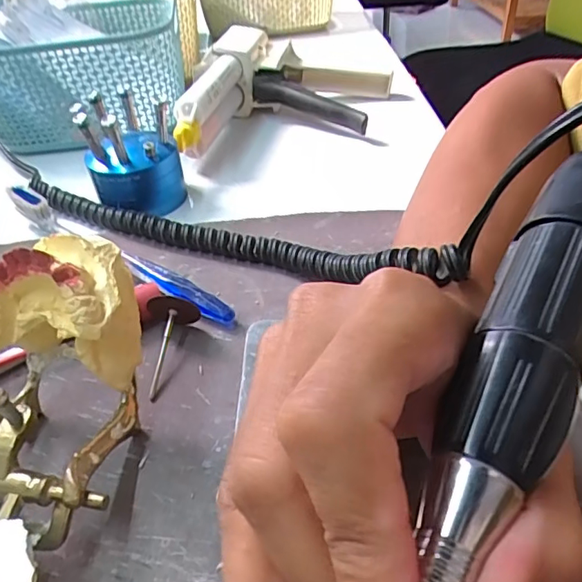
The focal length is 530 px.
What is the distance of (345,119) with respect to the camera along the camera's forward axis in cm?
40.6

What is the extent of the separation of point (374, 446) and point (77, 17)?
48.4 cm

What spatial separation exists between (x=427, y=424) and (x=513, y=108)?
0.788 feet

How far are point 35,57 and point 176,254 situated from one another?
193 millimetres

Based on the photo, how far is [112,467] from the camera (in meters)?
0.208

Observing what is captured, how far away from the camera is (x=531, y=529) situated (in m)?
0.107

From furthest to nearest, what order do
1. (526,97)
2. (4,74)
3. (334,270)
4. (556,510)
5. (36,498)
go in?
(4,74) → (526,97) → (334,270) → (36,498) → (556,510)

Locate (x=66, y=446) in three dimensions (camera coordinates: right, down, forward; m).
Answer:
(-0.092, 0.063, 0.218)

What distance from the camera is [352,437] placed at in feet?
0.307

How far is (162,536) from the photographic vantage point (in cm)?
18.7

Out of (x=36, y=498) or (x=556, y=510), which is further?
(x=36, y=498)

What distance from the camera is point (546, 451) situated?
113 mm

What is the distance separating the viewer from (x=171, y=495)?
0.198m

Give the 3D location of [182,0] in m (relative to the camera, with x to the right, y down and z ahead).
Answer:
(-0.097, -0.262, 0.479)

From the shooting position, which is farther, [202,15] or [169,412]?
[202,15]

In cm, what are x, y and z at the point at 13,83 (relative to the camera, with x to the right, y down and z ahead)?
(-20.2, -15.0, 38.7)

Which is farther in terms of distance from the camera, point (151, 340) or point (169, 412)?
point (151, 340)

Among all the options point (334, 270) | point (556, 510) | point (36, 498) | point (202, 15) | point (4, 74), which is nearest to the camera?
point (556, 510)

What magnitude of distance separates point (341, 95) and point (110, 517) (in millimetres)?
392

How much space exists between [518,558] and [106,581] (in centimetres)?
13.6

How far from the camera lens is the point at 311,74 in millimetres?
464

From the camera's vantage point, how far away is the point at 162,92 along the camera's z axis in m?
0.411

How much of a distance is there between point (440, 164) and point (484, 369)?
0.604 feet
